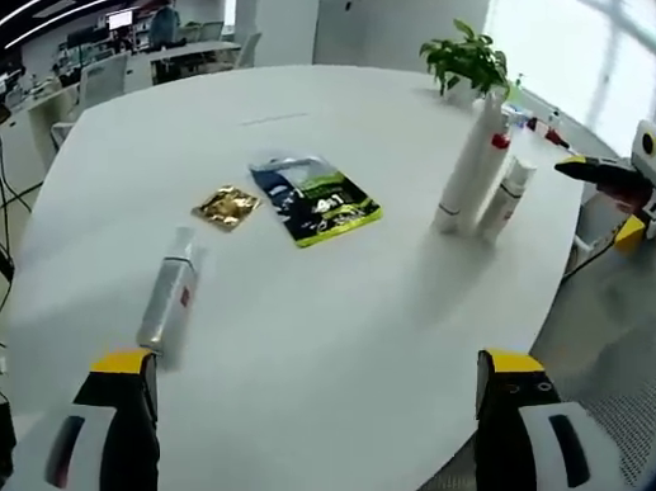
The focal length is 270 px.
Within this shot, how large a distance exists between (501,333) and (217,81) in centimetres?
96.9

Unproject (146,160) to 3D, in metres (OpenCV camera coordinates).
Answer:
(-0.301, -0.139, 0.356)

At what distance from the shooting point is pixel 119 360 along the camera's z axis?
7.5cm

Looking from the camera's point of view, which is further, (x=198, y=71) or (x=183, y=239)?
(x=198, y=71)

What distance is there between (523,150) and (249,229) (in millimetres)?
874

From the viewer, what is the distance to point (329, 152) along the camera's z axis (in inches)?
16.55

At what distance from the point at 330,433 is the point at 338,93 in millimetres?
786

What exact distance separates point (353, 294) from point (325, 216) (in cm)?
10.4

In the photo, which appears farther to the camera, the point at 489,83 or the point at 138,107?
the point at 489,83

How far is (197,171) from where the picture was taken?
0.345 meters

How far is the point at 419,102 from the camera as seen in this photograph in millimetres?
774

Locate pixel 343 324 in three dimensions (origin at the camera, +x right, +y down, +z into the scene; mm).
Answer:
(13, 67, 223)

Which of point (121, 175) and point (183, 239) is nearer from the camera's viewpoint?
point (183, 239)

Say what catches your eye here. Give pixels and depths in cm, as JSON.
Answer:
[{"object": "tall white tube", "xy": [468, 164], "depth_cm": 24.7}, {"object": "white table", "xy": [325, 322], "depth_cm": 22.1}, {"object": "potted plant", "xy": [468, 56], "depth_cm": 69.8}, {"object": "small white bottle", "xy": [505, 198], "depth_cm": 26.2}, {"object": "gold sachet", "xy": [226, 206], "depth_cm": 30.1}, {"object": "red label", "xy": [187, 297], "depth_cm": 20.5}]

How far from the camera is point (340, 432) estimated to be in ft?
0.527

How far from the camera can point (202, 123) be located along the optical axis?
1.524 feet

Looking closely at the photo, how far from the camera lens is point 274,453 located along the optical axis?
0.143 m

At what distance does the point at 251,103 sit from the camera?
0.562 metres
